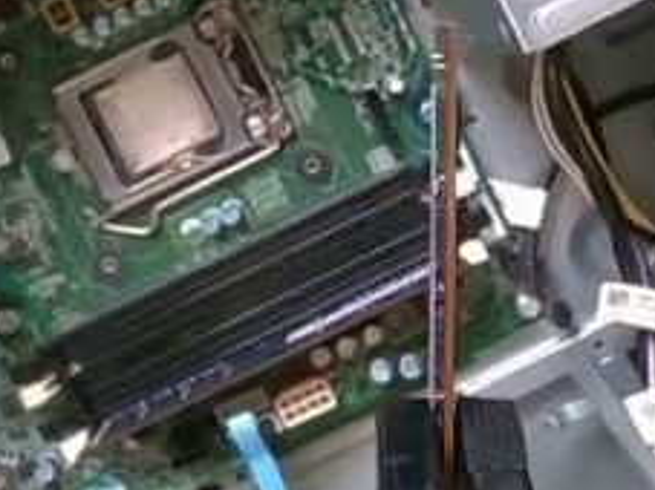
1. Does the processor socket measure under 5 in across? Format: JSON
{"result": true}
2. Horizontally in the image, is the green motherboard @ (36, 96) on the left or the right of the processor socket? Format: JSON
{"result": "left"}
